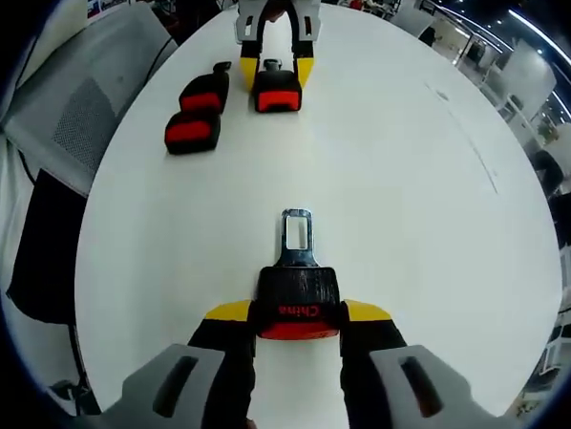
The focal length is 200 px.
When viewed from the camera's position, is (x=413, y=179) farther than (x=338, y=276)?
Yes

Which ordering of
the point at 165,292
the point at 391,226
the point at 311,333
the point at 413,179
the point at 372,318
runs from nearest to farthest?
1. the point at 372,318
2. the point at 311,333
3. the point at 165,292
4. the point at 391,226
5. the point at 413,179

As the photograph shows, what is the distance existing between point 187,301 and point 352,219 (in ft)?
0.483

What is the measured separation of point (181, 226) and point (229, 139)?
0.331 feet

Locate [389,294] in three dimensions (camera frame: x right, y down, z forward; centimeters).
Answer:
(8.4, 6.5, 14.0)

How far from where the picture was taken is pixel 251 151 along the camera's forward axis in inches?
7.37

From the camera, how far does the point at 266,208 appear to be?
16.2 cm

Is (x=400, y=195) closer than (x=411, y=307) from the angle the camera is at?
No

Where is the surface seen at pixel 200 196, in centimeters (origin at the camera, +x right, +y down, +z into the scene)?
(-7.2, -1.6, 16.2)

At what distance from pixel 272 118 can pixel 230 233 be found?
0.455 feet

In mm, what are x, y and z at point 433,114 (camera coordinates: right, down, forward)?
(273, -189, 268)

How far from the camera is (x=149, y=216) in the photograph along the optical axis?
15.0cm

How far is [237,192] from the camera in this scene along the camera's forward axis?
6.56 inches

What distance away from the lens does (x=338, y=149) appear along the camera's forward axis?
19.9 cm

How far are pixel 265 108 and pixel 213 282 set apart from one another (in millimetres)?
179

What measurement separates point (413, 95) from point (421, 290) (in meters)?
0.358

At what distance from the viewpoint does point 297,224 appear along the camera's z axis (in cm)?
15.6

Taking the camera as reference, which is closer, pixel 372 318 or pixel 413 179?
pixel 372 318

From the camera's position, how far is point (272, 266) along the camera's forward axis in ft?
0.471

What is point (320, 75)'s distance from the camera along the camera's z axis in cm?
26.5

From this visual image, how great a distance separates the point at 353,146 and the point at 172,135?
0.185m

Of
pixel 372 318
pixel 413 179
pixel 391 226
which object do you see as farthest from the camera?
pixel 413 179

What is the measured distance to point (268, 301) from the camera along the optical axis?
4.48 inches
